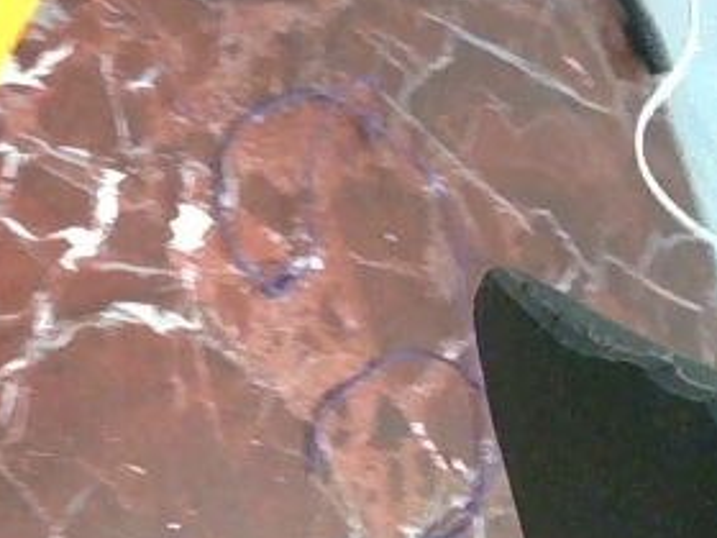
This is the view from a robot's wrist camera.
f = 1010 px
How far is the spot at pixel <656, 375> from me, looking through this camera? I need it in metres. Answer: 0.106 m
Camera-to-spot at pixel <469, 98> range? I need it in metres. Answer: 0.547 m
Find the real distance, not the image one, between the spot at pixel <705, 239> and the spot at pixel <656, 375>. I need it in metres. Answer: 0.712 m
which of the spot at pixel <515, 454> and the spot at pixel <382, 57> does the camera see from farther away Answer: the spot at pixel <382, 57>
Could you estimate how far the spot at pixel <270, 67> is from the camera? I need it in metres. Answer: 0.415 m
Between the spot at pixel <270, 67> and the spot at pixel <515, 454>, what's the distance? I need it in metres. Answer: 0.300 m
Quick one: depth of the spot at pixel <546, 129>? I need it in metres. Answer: 0.613 m
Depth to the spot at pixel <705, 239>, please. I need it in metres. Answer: 0.783 m
